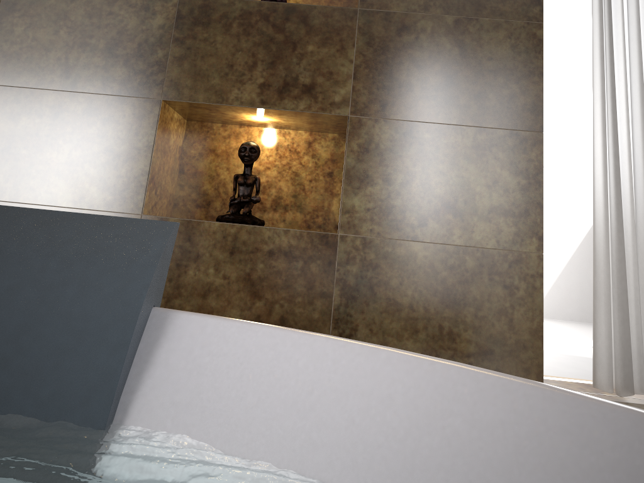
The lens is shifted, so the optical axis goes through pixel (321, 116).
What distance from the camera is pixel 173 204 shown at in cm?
190

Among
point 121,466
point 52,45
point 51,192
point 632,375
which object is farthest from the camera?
point 52,45

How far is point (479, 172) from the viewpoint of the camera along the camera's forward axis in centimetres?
162

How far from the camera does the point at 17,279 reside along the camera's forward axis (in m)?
0.76

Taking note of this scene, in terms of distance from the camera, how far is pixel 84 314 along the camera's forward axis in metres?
0.72

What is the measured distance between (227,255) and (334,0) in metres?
1.03

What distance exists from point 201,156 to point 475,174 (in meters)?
0.95

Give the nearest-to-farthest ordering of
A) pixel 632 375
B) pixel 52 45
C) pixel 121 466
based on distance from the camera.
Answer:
pixel 121 466 < pixel 632 375 < pixel 52 45

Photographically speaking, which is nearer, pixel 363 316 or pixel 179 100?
pixel 363 316

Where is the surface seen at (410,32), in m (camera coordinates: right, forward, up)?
(0.28, 1.73, 0.27)

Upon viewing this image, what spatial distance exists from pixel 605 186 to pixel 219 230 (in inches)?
43.8

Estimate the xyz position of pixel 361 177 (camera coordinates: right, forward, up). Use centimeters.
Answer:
(12, 162, -18)

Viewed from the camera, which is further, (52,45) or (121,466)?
(52,45)

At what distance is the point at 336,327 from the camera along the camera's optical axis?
153cm

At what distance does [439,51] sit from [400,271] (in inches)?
26.8

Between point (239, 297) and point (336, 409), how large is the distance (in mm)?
1014

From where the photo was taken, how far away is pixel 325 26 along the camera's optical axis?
174 cm

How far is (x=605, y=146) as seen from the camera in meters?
1.57

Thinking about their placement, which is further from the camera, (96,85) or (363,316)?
(96,85)

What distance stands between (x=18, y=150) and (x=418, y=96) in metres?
1.24

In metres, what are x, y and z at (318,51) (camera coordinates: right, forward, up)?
(-0.01, 1.72, 0.20)

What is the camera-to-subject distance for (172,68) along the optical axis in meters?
1.72

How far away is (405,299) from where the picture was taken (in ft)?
5.05
